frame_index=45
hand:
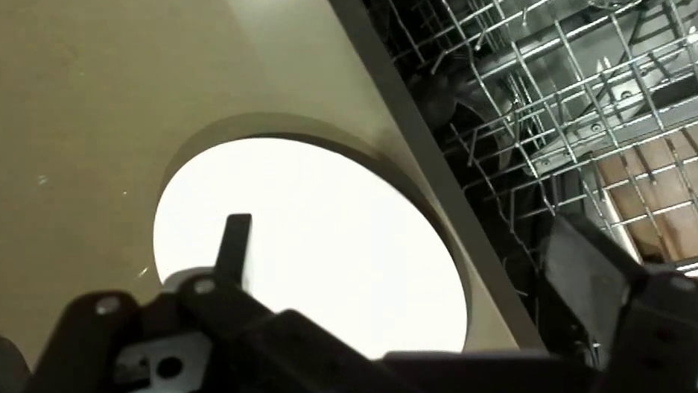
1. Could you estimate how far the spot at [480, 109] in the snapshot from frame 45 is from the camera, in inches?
About 22.5 inches.
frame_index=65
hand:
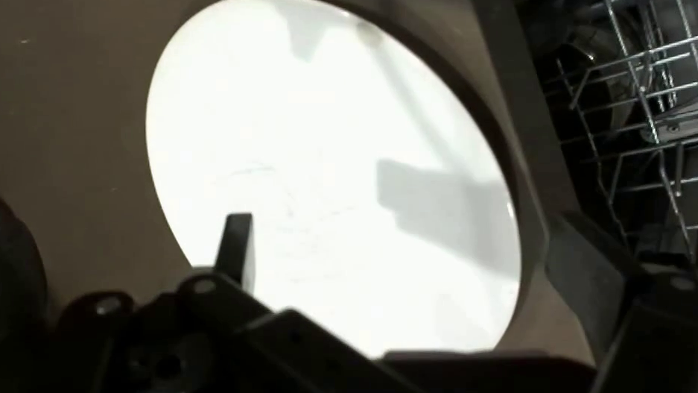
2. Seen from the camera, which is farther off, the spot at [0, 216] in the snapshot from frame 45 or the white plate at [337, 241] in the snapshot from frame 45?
the spot at [0, 216] in the snapshot from frame 45
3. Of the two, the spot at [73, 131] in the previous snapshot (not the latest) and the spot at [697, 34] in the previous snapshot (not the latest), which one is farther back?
The spot at [697, 34] in the previous snapshot (not the latest), I'd say.
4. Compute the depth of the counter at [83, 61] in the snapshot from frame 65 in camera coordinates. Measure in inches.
Roughly 12.6 inches.
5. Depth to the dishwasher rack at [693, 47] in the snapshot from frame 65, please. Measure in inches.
It's 16.7 inches away.
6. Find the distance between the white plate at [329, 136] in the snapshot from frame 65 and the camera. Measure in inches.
Looks like 9.2 inches.
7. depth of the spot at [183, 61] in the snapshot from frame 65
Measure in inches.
It's 10.1 inches away.
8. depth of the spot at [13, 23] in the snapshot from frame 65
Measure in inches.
Its depth is about 13.5 inches.
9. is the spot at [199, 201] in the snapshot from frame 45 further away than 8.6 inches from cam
yes
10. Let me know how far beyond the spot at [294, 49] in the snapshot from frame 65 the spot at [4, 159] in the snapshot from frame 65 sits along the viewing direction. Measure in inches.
About 8.7 inches further away.
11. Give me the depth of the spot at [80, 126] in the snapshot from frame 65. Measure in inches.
Close to 14.0 inches.
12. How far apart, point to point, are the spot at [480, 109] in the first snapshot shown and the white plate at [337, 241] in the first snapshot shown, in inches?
12.5 inches
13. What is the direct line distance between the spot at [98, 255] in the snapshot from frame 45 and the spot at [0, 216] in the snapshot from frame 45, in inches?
Around 3.9 inches, point to point.
